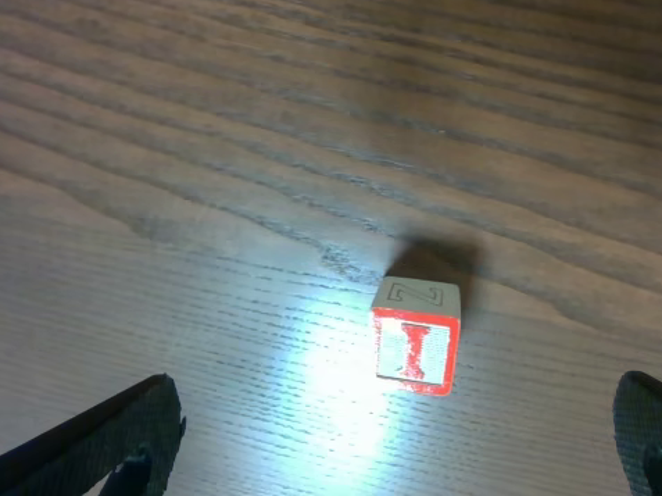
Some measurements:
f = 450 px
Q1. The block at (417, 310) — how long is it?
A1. Maybe 3.9 cm.

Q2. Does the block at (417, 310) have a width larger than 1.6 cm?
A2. Yes.

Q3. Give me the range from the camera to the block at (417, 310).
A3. I'd estimate 14.7 cm.

